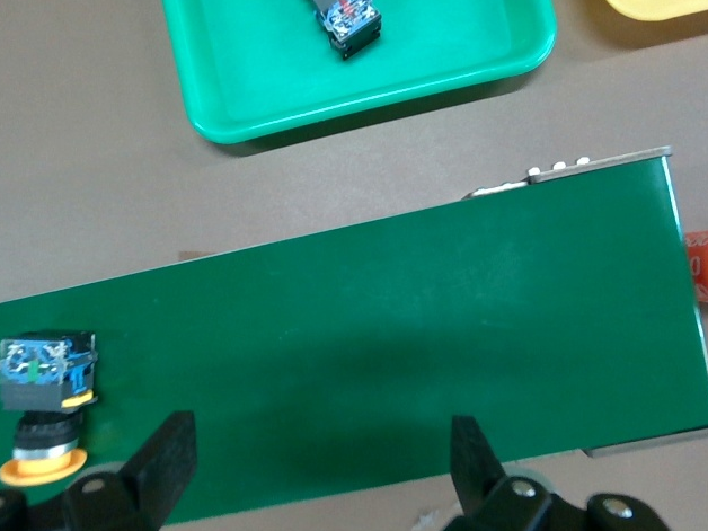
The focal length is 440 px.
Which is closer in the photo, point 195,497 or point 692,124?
point 195,497

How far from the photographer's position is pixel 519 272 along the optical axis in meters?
0.240

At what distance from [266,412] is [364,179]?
170 mm

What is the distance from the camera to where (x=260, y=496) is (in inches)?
9.74

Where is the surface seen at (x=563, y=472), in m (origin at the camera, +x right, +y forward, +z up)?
(0.150, 0.308, -0.149)

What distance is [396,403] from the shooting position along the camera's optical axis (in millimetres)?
243

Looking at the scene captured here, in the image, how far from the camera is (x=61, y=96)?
33.0 centimetres

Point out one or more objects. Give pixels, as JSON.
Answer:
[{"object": "yellow tray", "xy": [657, 3]}]

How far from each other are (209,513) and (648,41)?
419 mm

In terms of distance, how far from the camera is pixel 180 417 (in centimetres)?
14.1

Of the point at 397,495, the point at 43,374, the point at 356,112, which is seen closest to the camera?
the point at 43,374

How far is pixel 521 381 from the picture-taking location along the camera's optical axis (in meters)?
0.240

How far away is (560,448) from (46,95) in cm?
42.8

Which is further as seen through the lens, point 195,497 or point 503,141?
point 503,141

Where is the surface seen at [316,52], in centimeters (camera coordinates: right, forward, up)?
(-2.7, 31.6, 15.5)

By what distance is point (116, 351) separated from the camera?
0.254 metres

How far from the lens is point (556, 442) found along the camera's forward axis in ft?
0.780

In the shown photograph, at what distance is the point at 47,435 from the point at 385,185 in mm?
256
